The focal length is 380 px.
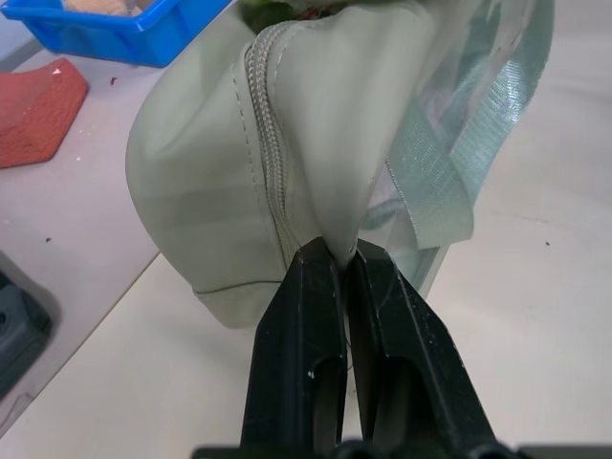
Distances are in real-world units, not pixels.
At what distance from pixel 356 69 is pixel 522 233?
0.18 m

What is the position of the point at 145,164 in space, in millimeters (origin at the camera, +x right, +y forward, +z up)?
(-49, 115, 20)

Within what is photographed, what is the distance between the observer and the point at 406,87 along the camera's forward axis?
90 millimetres

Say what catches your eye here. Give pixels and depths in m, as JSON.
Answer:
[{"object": "zipper", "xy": [268, 144], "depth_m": 0.102}]

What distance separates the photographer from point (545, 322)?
193mm

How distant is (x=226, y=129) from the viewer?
10.2cm

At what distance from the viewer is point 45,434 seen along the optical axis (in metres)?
0.21

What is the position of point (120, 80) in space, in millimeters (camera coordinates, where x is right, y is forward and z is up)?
(-208, 413, 168)

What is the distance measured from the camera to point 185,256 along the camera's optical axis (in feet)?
0.46

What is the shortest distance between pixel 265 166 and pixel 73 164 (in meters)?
0.32

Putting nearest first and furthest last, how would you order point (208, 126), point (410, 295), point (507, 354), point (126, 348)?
1. point (410, 295)
2. point (208, 126)
3. point (507, 354)
4. point (126, 348)

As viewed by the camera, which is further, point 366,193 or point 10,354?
point 10,354

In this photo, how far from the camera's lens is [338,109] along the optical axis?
0.290ft

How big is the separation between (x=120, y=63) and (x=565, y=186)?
0.46 m

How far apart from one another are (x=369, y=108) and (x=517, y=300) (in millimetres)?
166

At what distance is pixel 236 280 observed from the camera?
0.489 feet

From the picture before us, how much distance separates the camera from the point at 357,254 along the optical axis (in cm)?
8.2

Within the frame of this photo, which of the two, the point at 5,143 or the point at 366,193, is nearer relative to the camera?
the point at 366,193
